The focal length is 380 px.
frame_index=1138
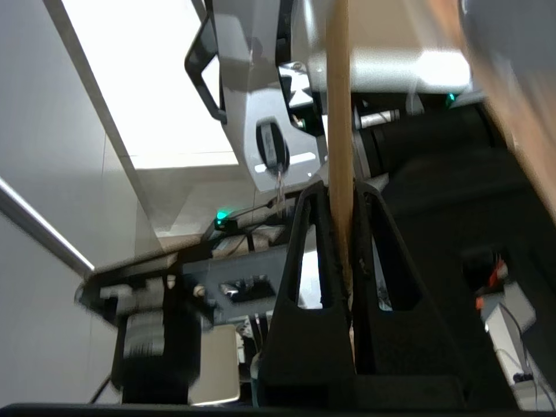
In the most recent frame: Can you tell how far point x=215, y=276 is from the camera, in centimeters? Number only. 37.3
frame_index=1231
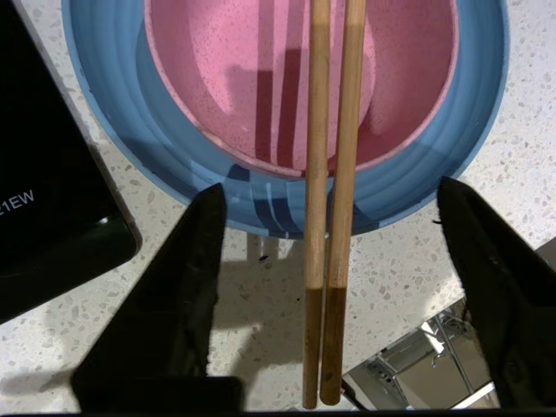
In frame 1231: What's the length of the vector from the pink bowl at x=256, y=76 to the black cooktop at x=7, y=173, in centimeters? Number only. 12.0
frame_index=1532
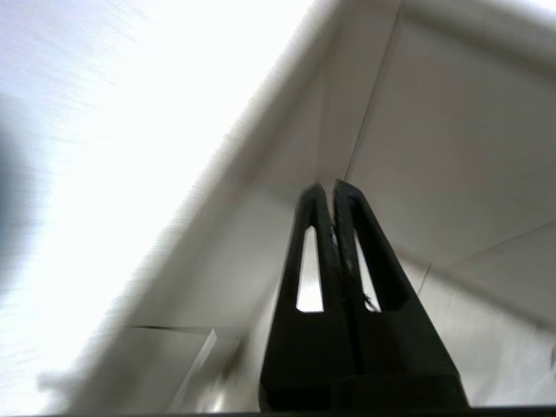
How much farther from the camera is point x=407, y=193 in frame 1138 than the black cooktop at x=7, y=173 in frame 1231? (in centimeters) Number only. 16.4
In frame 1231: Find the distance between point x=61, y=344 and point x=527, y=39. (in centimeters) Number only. 29.5
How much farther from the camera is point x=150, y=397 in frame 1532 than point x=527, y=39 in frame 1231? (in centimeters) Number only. 17.3
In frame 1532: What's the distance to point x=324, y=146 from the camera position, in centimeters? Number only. 64.3
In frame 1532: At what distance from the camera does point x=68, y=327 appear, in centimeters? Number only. 21.1
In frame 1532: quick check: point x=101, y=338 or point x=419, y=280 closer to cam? point x=101, y=338
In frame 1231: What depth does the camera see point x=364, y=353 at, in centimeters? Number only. 19.2
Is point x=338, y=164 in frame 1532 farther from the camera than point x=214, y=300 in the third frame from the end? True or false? True
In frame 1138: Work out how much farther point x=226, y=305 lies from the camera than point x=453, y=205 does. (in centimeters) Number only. 8.3
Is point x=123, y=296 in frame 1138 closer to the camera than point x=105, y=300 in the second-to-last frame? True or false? False
